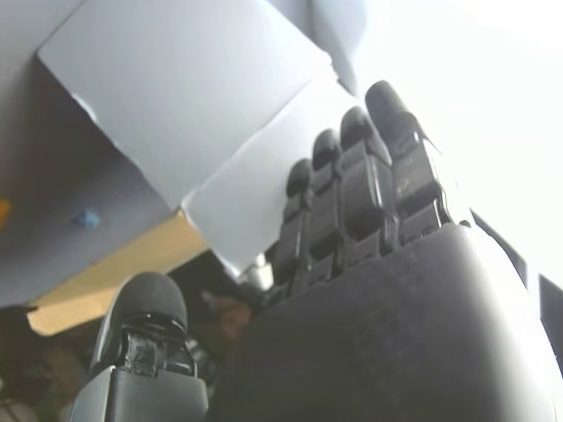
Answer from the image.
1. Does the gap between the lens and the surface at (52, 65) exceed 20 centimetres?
Yes
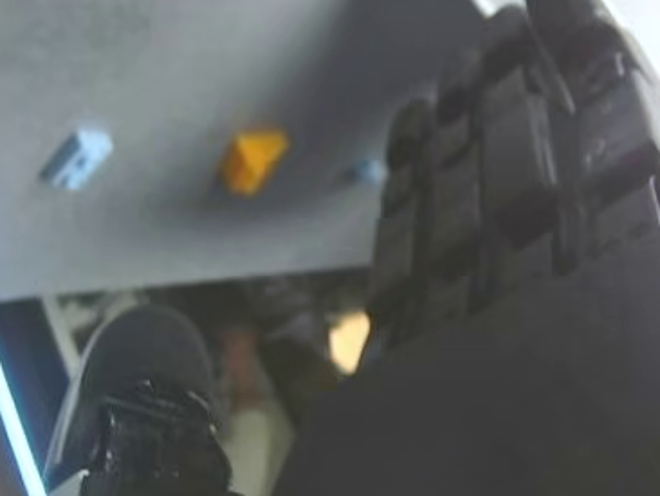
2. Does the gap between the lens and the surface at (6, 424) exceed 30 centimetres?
Yes
